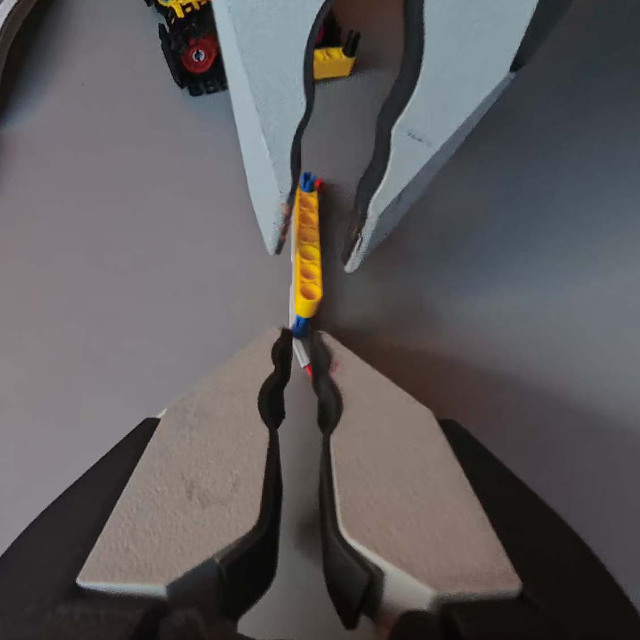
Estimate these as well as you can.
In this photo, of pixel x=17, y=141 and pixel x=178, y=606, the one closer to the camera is pixel x=178, y=606.
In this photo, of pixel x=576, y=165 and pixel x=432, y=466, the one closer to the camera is pixel x=432, y=466.
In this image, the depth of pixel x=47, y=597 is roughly six centimetres.
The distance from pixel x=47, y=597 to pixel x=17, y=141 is nineteen centimetres.
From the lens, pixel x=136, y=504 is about seven centimetres away.
